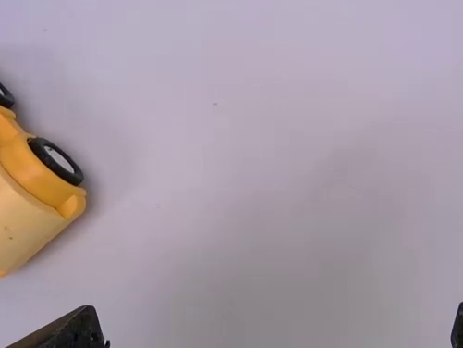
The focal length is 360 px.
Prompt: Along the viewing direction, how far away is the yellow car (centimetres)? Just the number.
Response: 14.3

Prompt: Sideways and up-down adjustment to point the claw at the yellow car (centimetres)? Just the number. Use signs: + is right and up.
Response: (-9.8, +1.0)

